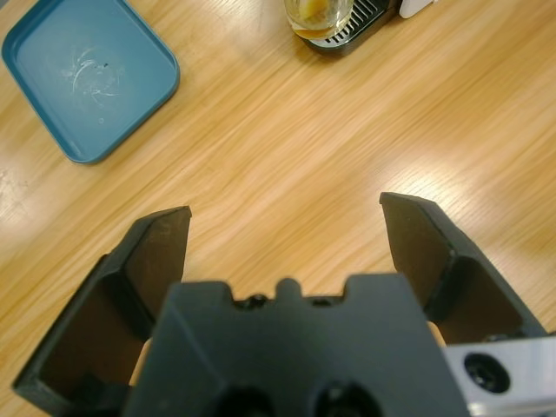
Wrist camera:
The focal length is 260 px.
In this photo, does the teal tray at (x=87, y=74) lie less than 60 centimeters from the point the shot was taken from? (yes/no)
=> yes
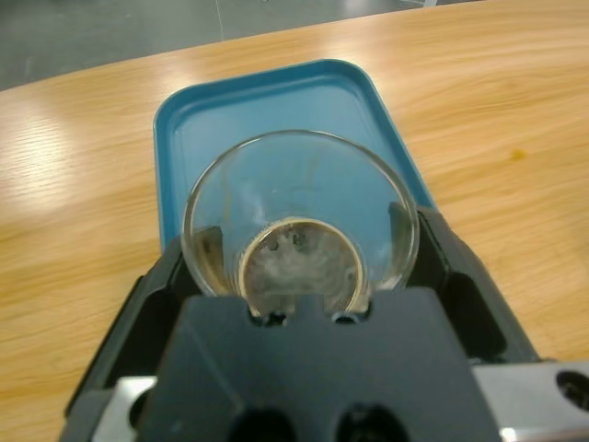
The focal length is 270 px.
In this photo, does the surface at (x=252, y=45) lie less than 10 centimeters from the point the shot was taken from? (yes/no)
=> no
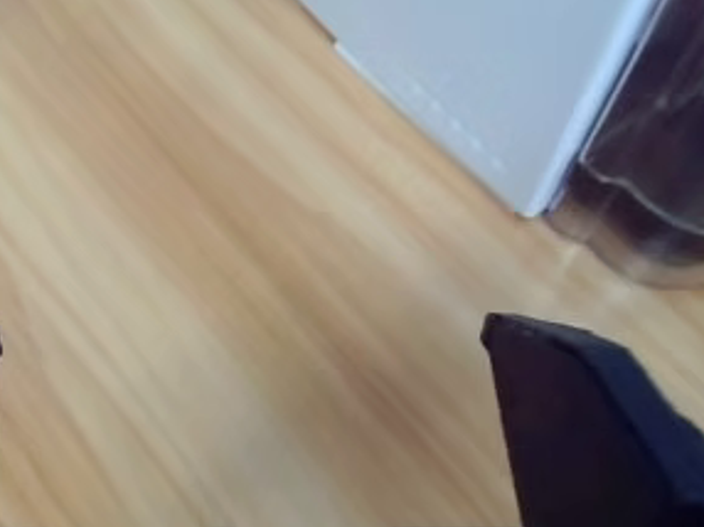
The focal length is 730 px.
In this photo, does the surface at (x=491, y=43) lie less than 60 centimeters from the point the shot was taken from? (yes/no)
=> yes
